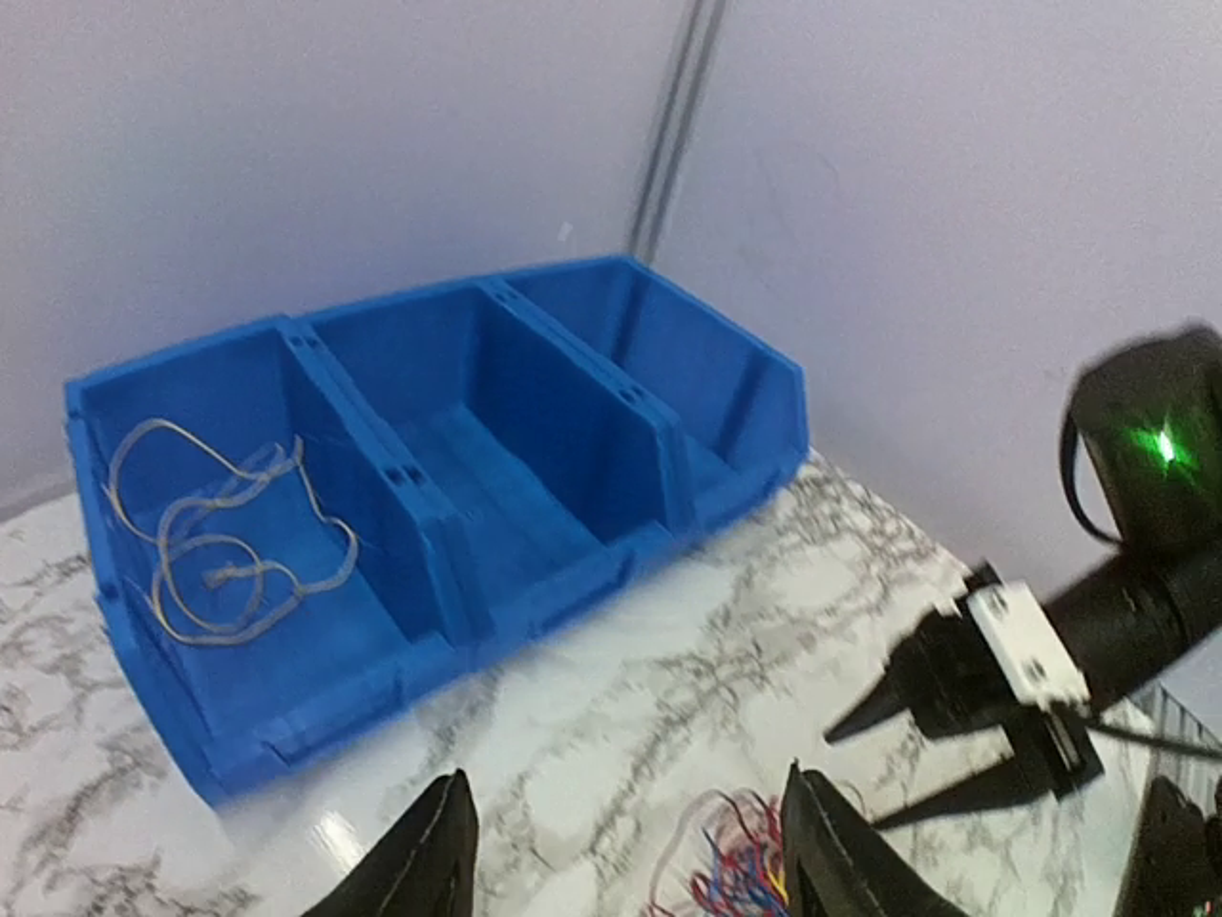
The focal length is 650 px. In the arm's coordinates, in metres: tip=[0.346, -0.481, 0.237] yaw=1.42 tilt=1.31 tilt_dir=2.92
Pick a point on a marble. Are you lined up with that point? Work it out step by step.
Marble: pixel (707, 679)
Spot straight below the gripper: below the image
Offset right in the image ≈ 0.106 m
Offset up in the image ≈ 0.170 m
Image right, in the arm's axes = (cos(yaw), sin(yaw)) = (cos(1.42), sin(1.42)) = (0.150, 0.989)
Image up, in the arm's axes = (-sin(yaw), cos(yaw)) = (-0.989, 0.150)
Move = offset right · image right + offset up · image up = 0.106 · (0.150, 0.989) + 0.170 · (-0.989, 0.150) = (-0.152, 0.130) m
Target = tip + move = (0.346, -0.481) + (-0.152, 0.130) = (0.194, -0.351) m
Distance to move = √((-0.152)² + 0.130²) = 0.200 m
Lined up (within 0.02 m)? 0.200 ≥ 0.02, so no
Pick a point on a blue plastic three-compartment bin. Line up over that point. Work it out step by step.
Blue plastic three-compartment bin: pixel (524, 438)
Spot straight below the gripper: below the image
Offset right in the image ≈ -0.028 m
Offset up in the image ≈ 0.337 m
Image right, in the arm's axes = (cos(yaw), sin(yaw)) = (cos(1.42), sin(1.42)) = (0.150, 0.989)
Image up, in the arm's axes = (-sin(yaw), cos(yaw)) = (-0.989, 0.150)
Move = offset right · image right + offset up · image up = -0.028 · (0.150, 0.989) + 0.337 · (-0.989, 0.150) = (-0.337, 0.023) m
Target = tip + move = (0.346, -0.481) + (-0.337, 0.023) = (0.009, -0.458) m
Distance to move = √((-0.337)² + 0.023²) = 0.338 m
Already lined up (within 0.02 m)? 0.338 ≥ 0.02, so no
